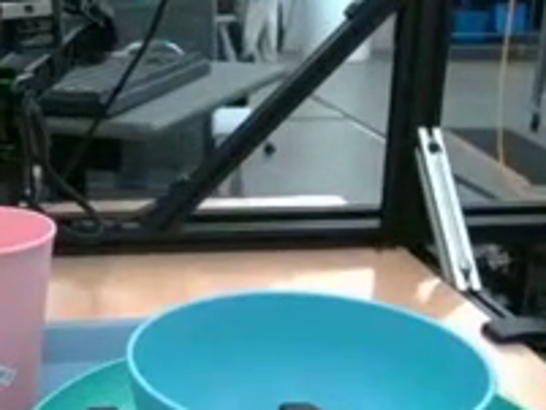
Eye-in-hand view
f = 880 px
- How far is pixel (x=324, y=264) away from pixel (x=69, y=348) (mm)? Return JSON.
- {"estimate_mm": 287}
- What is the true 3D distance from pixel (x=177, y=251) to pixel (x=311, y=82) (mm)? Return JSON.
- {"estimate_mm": 184}
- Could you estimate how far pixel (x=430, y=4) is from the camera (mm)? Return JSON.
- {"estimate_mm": 775}
